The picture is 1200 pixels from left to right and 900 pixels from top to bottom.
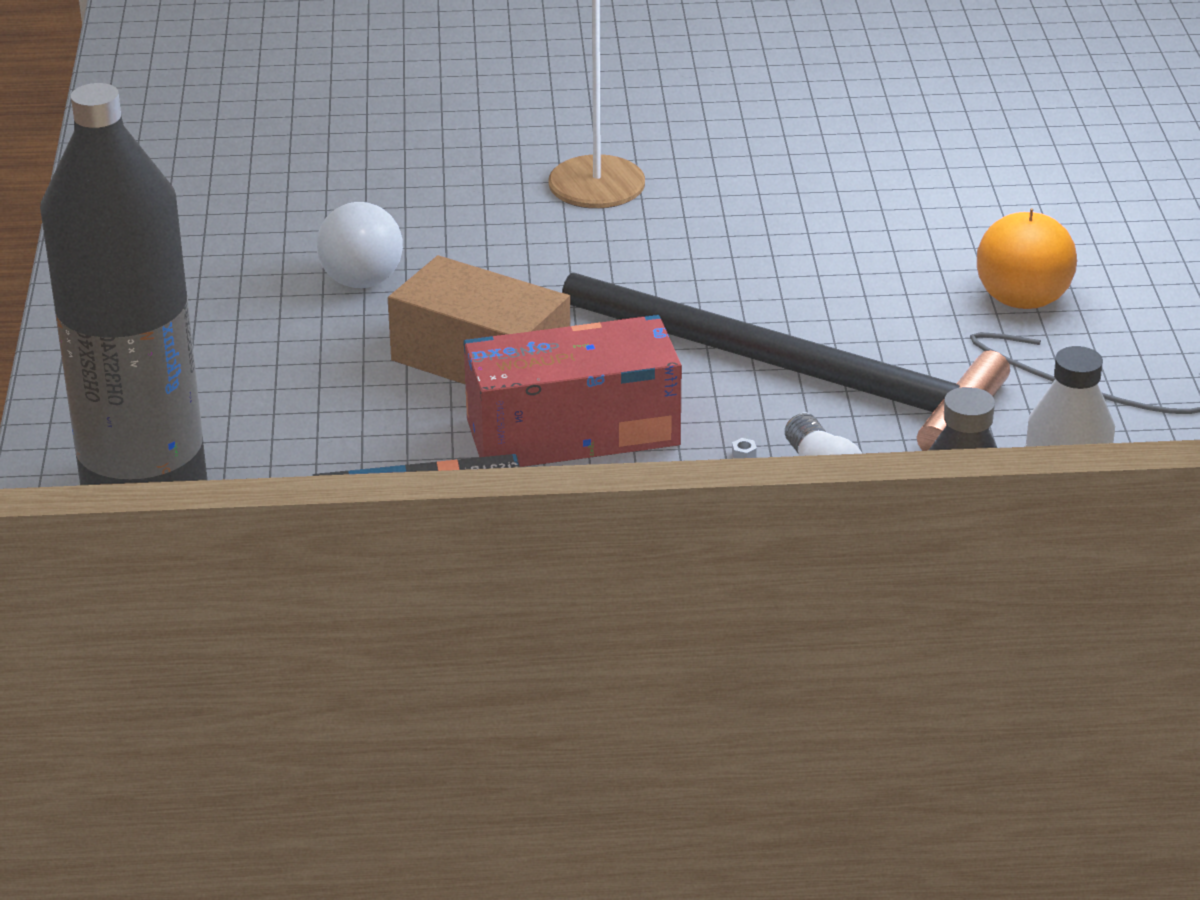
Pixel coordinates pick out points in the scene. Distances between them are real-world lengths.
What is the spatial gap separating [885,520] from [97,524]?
1.093 ft

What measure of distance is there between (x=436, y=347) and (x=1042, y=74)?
699 millimetres

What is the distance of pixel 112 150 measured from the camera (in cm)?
173.2

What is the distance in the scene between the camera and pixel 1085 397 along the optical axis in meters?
1.733

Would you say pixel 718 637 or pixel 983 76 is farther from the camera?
pixel 983 76

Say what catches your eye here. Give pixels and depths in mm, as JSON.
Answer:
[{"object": "ball", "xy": [359, 245], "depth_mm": 2076}, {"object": "box", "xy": [574, 391], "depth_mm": 1897}]

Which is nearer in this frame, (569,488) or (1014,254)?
(569,488)

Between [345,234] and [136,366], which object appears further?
[345,234]

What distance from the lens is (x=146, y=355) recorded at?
1.795 metres

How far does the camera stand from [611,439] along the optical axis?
1928 mm

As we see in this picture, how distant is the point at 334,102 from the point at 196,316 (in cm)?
35.4

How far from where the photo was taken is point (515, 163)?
228.0 centimetres

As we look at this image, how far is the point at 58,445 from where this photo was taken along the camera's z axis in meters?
1.950

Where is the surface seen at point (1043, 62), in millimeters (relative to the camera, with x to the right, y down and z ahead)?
(396, -346, 2423)

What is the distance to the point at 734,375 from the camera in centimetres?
201.9

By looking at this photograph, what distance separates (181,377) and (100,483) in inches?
3.87

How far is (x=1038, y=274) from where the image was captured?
2047 millimetres

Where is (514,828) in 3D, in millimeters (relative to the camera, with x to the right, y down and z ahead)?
(-39, 174, 1251)
